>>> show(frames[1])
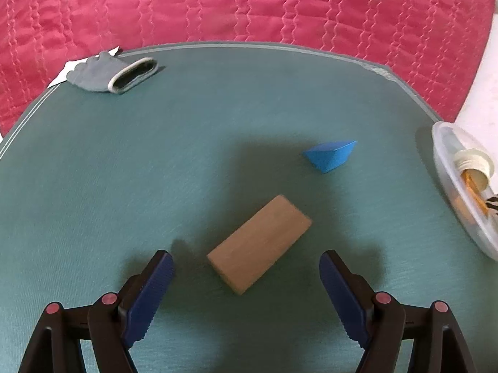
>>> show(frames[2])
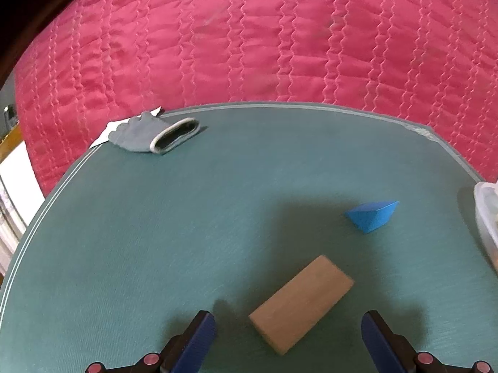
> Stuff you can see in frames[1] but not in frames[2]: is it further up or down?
down
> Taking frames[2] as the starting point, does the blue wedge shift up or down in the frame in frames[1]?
up
